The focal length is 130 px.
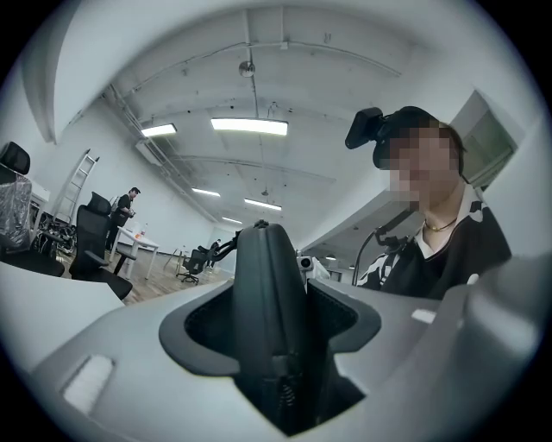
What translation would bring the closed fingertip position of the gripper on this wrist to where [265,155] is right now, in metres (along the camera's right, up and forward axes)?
(-0.176, 1.459, 2.661)

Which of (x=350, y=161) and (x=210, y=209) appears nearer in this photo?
(x=350, y=161)

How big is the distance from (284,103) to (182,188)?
496.6cm

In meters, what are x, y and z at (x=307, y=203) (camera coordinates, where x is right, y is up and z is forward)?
(1.157, 0.482, 4.206)

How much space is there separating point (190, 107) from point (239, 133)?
3.760ft

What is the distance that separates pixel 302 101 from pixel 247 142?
1421 mm

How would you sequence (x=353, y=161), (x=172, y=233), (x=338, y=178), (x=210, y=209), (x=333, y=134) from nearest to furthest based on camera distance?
(x=333, y=134)
(x=353, y=161)
(x=338, y=178)
(x=172, y=233)
(x=210, y=209)

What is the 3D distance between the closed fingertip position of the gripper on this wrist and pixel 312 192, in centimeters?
373.4

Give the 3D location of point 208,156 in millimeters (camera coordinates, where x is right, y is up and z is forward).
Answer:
(-1828, 1739, 3274)

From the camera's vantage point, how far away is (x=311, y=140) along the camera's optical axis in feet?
6.813

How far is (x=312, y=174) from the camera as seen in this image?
289.8 centimetres

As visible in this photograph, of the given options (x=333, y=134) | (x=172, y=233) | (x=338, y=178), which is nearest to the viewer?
(x=333, y=134)

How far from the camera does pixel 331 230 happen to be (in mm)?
2789

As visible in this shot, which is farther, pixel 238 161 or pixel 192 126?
pixel 238 161

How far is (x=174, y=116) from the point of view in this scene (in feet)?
6.630

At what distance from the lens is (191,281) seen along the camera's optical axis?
3230mm

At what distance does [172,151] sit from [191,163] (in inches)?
28.60

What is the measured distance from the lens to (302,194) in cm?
383.3

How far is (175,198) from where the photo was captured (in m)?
4.620

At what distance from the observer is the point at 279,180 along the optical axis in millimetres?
3494

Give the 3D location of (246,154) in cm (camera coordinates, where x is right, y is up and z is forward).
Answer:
(-62.8, 151.9, 287.9)

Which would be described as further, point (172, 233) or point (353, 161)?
point (172, 233)

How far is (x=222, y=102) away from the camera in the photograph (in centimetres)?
169.8

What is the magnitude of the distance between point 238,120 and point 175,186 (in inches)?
171.73

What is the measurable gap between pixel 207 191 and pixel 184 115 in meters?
2.745

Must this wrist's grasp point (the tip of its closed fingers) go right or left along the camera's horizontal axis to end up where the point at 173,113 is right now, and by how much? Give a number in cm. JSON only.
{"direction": "left", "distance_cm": 217.1}

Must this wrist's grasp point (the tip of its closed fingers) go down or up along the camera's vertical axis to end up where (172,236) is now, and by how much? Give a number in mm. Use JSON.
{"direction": "down", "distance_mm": 786}
